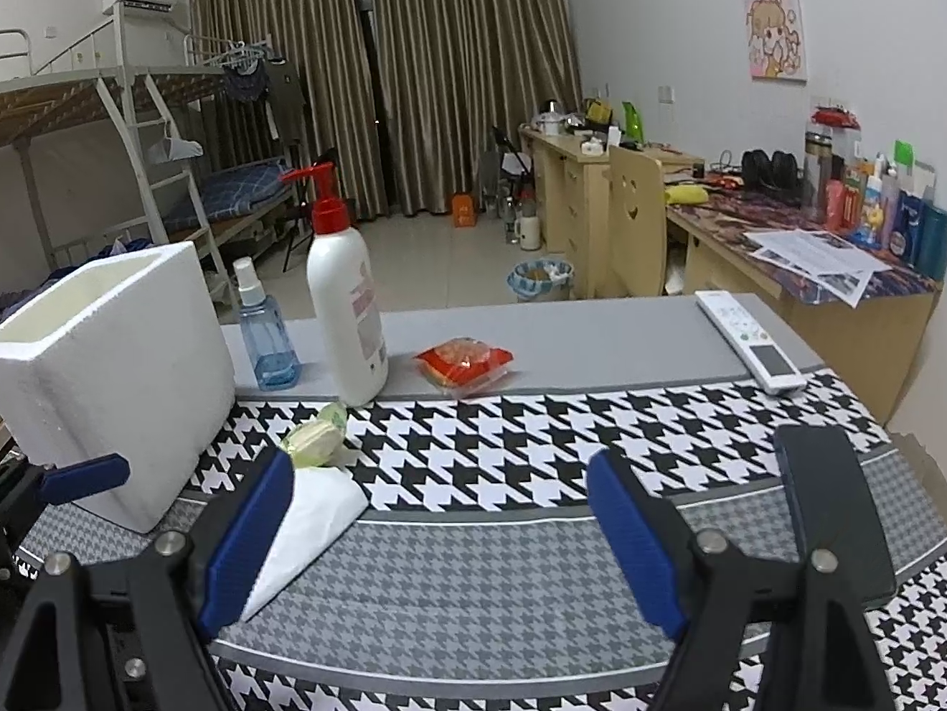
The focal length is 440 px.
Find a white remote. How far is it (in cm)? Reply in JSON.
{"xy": [767, 361], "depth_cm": 32.4}
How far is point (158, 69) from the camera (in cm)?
160.2
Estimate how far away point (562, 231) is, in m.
2.583
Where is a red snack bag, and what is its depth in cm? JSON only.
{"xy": [464, 365], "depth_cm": 37.0}
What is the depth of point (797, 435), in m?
0.250
